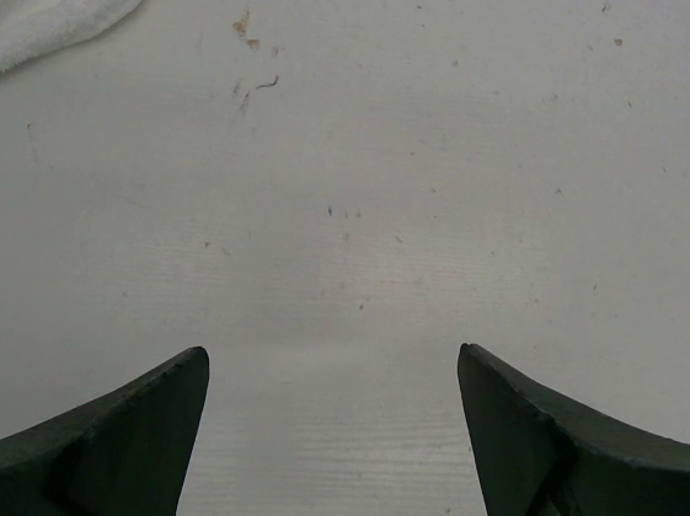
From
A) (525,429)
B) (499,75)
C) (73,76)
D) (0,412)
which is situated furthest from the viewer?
(499,75)

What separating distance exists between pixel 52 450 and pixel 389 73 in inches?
11.70

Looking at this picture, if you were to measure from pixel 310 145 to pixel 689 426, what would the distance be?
12.66 inches

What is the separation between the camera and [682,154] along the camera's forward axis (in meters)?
0.340

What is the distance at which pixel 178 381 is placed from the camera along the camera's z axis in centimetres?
12.2

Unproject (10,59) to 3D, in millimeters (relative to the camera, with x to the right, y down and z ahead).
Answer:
(-194, -115, 285)

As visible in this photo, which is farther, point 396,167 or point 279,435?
point 396,167

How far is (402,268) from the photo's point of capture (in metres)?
0.305

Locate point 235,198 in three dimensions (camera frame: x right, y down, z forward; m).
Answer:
(-0.067, -0.036, 0.297)

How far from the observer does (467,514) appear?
0.959ft

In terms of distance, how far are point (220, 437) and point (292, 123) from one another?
19.7 cm

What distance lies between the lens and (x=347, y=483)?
0.286m

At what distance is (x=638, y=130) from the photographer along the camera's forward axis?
338mm

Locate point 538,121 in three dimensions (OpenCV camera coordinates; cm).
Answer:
(13.3, -9.5, 32.9)

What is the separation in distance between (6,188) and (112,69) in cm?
9.4

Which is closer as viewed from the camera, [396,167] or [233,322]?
[233,322]

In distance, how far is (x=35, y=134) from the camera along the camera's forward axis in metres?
0.287

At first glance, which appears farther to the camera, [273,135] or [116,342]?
[273,135]

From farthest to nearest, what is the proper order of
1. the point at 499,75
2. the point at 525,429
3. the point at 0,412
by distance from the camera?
the point at 499,75, the point at 0,412, the point at 525,429

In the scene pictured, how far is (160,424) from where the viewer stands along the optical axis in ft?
0.360

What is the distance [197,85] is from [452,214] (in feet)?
0.591

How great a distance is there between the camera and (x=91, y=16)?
29.2 cm

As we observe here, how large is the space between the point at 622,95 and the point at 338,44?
207 mm
